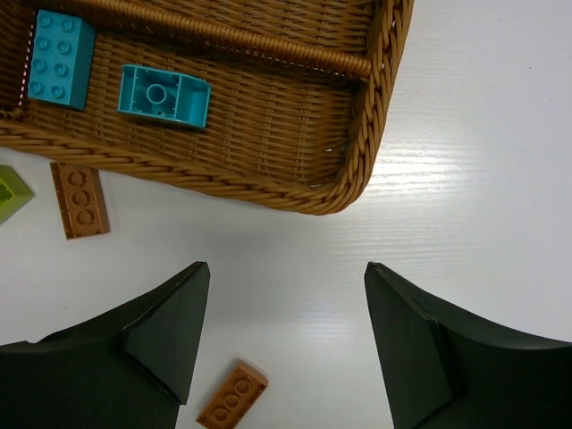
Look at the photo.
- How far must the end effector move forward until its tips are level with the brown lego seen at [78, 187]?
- 12.4 centimetres.
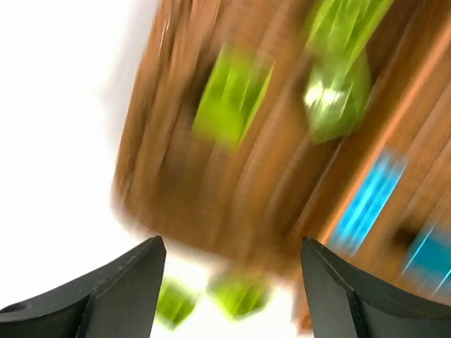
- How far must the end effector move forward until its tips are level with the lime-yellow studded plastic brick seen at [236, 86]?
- 9.7 centimetres.
